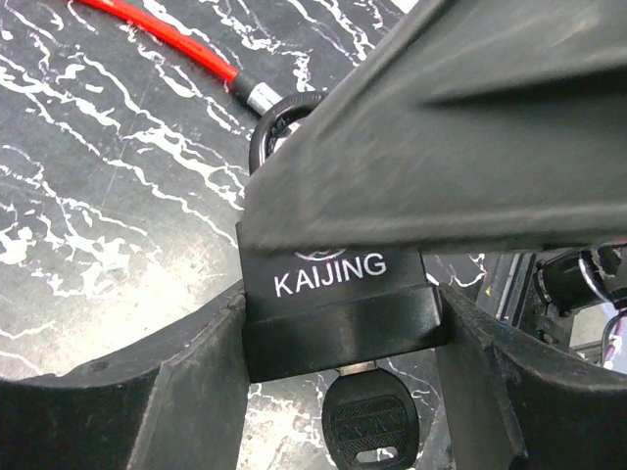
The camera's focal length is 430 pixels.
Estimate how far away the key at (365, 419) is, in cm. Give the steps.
Physical span ~ 2.6 cm
Edges: (322, 419), (417, 419)
Span in the image = 417 - 322 = 95 px
Depth = focal length * physical span / span in the image = 430 * 2.6 / 95 = 11.8 cm
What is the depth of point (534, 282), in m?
0.465
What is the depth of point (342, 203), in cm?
9.0
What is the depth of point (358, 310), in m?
0.111
